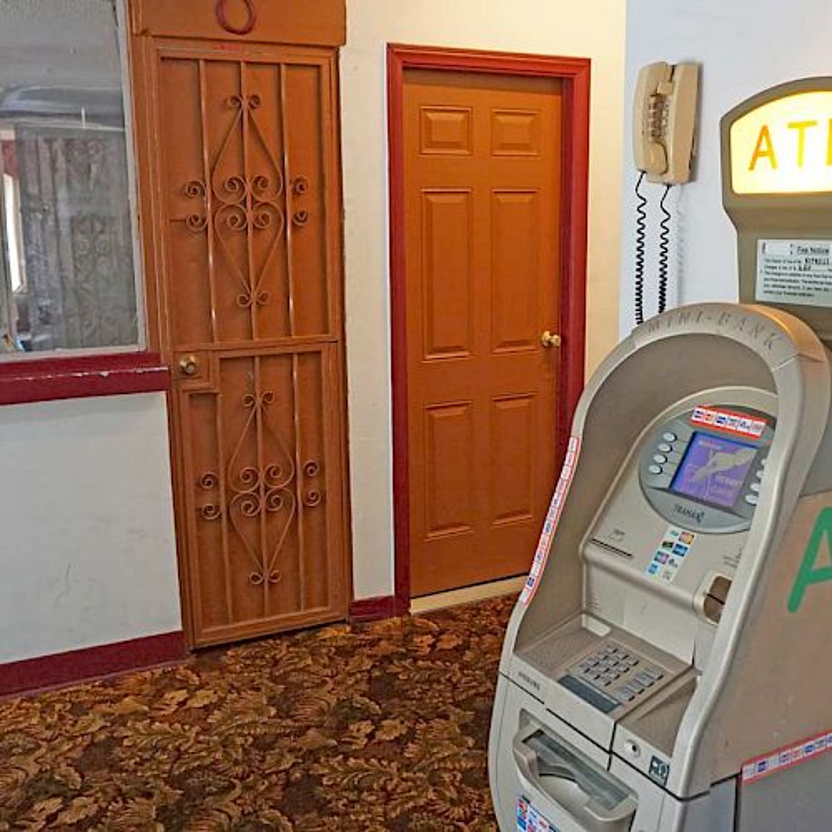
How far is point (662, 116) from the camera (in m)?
1.859
